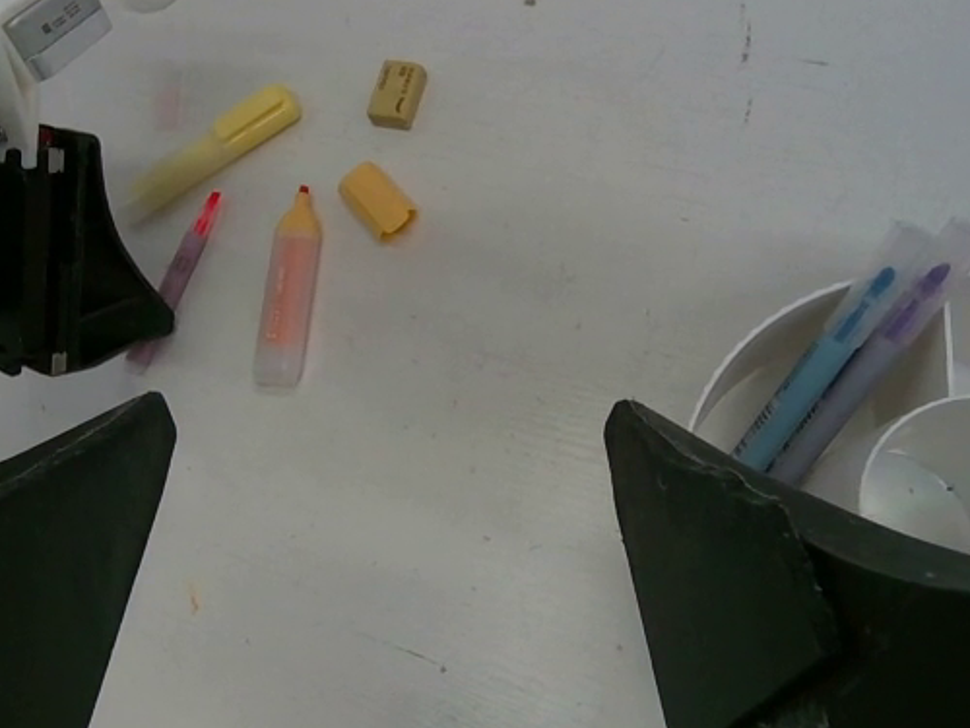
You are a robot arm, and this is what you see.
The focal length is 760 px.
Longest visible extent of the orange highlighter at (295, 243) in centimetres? 10.5
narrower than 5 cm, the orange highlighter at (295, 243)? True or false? true
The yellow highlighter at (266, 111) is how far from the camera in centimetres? 40.2
